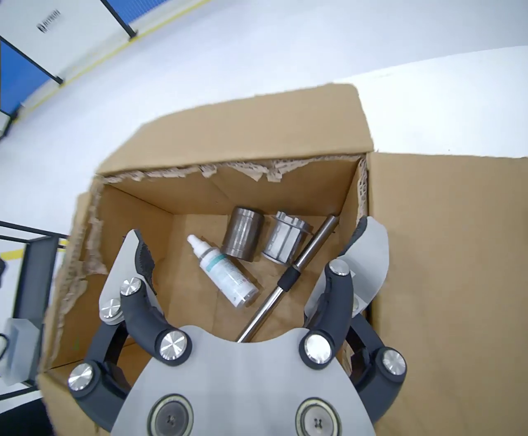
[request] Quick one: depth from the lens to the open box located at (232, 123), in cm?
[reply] ~20 cm
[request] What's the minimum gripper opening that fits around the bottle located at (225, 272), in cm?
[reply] ~4 cm
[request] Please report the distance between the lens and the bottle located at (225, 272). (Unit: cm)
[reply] ~27 cm
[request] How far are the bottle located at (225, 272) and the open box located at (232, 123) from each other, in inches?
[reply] ~7 in
